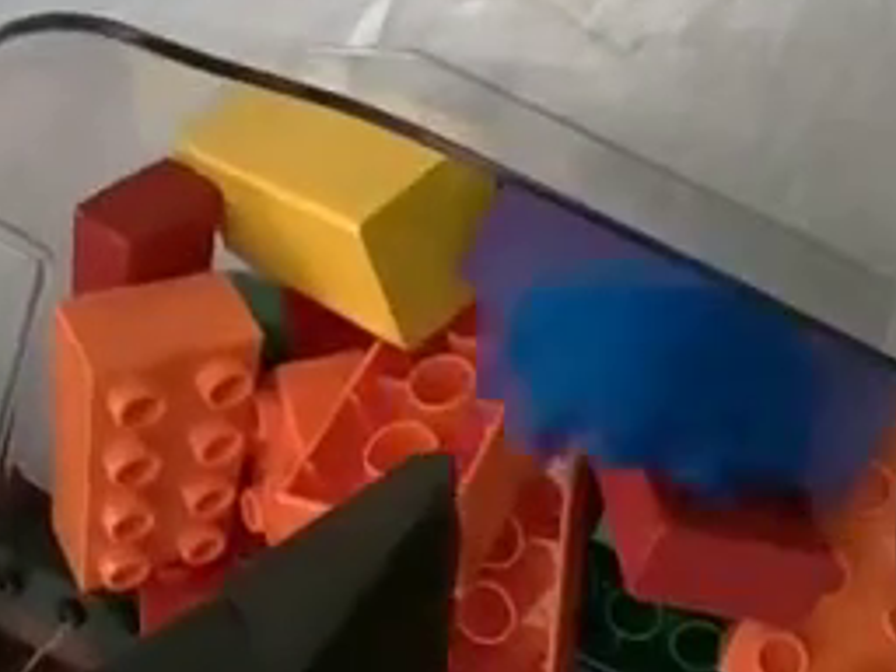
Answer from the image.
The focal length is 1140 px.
To grasp the orange brick at (155, 337), the gripper must open about 36 mm.
The yellow brick at (358, 211) is approximately 33 mm in width.
Measured in 3D, the distance from the yellow brick at (358, 211) to the orange brick at (155, 337) is 44 mm.
